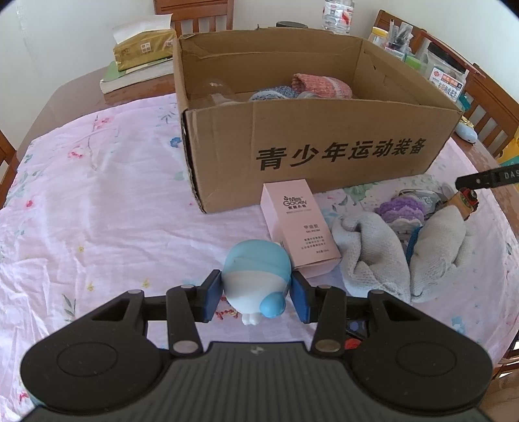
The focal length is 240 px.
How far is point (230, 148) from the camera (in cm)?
15.7
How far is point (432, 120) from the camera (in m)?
0.176
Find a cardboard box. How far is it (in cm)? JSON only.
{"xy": [392, 132], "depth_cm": 18.0}
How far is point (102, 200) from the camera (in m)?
0.215
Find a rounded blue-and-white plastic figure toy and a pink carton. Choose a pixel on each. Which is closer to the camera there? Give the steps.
Rounded blue-and-white plastic figure toy: pixel (256, 271), depth ~ 12.9 cm
Pink carton: pixel (296, 223), depth ~ 17.8 cm
Depths: 12.9 < 17.8
Answer: rounded blue-and-white plastic figure toy
